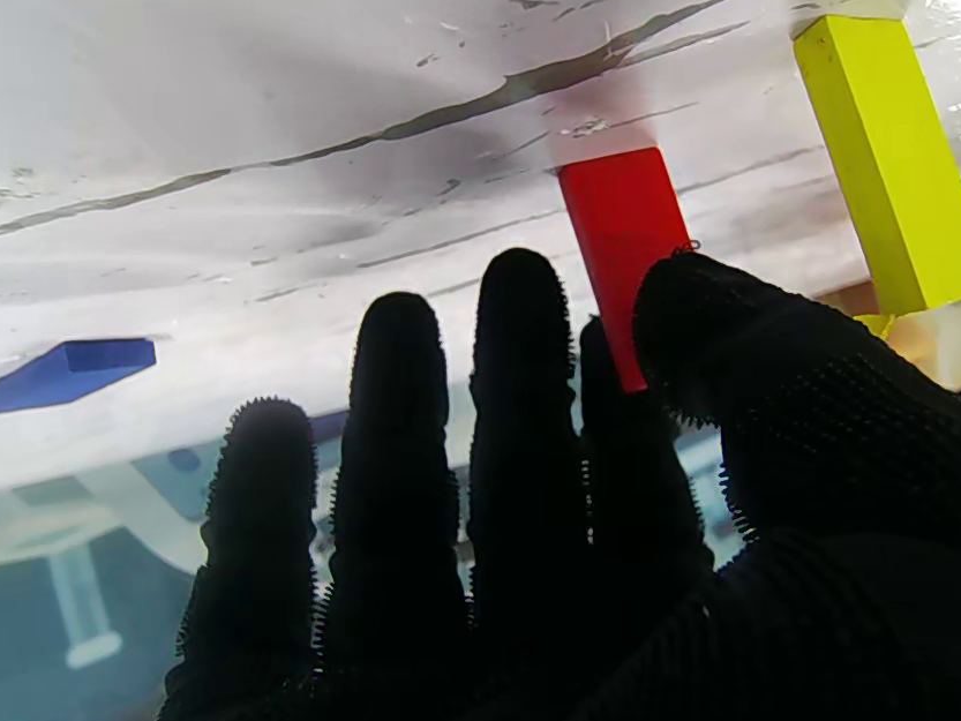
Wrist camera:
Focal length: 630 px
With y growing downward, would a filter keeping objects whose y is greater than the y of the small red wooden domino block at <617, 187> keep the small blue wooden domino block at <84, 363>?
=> Yes.
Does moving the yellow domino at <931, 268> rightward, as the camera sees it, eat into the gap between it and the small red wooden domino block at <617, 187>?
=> No.
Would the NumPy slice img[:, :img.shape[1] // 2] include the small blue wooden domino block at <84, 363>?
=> Yes.
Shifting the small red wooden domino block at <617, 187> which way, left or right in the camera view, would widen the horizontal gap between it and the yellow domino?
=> Left.
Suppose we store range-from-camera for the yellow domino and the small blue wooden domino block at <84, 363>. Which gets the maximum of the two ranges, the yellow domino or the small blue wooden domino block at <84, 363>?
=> The small blue wooden domino block.
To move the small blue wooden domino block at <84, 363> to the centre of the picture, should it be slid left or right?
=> Right.
